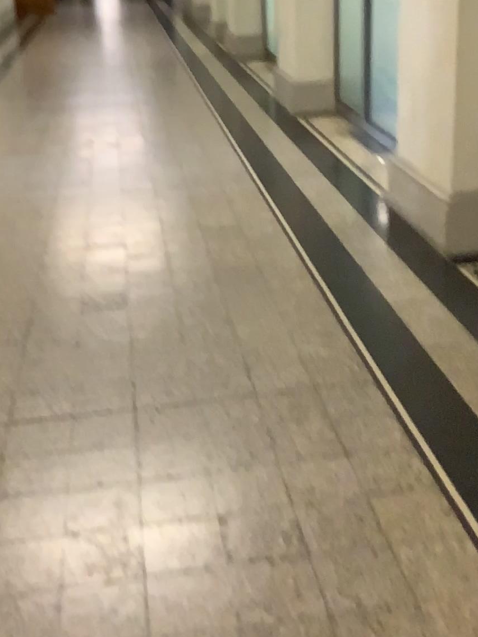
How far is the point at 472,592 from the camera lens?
2.11m

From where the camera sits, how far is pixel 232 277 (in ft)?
13.0

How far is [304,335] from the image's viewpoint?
338cm

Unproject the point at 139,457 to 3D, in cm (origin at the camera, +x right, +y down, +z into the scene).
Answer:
(-29, 41, 267)

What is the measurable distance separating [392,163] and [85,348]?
2.28 metres

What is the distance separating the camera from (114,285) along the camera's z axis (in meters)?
3.91

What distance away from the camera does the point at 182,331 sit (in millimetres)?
3454

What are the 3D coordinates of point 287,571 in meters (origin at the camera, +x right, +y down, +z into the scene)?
(0.12, 0.60, 2.19)

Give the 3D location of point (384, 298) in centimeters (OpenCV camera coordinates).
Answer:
(60, -9, 368)

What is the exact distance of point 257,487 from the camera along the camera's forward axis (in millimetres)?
2511

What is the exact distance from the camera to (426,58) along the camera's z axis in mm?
4032

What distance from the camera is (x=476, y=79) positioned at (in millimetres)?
3774

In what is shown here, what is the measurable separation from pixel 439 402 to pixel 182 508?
933mm

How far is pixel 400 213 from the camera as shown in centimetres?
462
